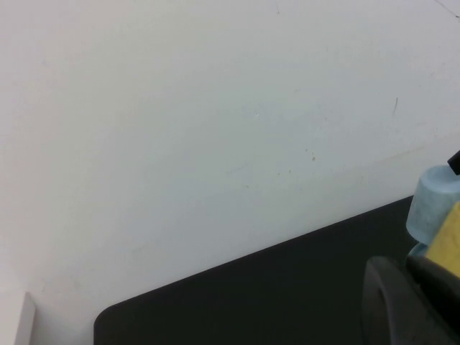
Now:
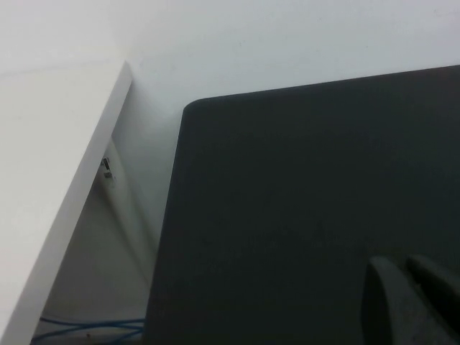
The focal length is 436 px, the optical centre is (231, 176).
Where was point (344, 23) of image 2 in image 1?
[231, 216]
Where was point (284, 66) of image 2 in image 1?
[186, 260]
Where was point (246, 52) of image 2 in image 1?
[148, 257]
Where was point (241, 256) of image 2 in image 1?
out of view
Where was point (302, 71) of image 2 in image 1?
[204, 260]
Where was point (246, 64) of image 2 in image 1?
[150, 266]
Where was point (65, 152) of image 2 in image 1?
out of view
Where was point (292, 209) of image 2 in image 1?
out of view
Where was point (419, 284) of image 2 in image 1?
on the gripper
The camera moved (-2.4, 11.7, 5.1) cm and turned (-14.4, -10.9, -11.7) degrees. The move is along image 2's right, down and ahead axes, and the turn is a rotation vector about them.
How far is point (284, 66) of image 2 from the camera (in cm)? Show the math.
Same point in image 1: (186, 260)
Lens distortion: small
Corrected for the turn = (186, 260) rotated by (14.4, 10.9, 11.7) degrees = (264, 147)
Disparity in y = 147 − 66 = 81 px
Pixels from centre = 147 − 176 = -29 px
Depth = (focal length × move down − pixels from centre × move ahead) / disparity = (436 × 11.7 − (-29) × 5.1) / 81 = (5101.2 − (-147.9)) / 81 = 5249.1 / 81 = 64.8 cm
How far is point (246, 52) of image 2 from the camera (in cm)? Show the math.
Same point in image 1: (148, 257)
Lens distortion: small
Corrected for the turn = (148, 257) rotated by (14.4, 10.9, 11.7) degrees = (229, 137)
Disparity in y = 137 − 52 = 85 px
Pixels from centre = 137 − 176 = -39 px
Depth = (focal length × move down − pixels from centre × move ahead) / disparity = (436 × 11.7 − (-39) × 5.1) / 85 = (5101.2 − (-198.9)) / 85 = 5300.1 / 85 = 62.4 cm
